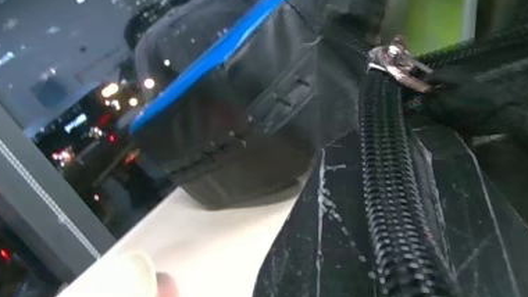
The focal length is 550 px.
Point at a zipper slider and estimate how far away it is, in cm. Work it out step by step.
Location: (392, 58)
Edges: (374, 48), (428, 74)
Apparent size = sqrt((428 - 374)**2 + (74 - 48)**2) = 60 px
True size ~ 1.1 cm
Distance from the camera = focal length * true size / apparent size = 550 * 1.1 / 60 = 10.1 cm
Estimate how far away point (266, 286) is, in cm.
6.4
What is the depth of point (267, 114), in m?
0.388
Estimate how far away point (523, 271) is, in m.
0.062
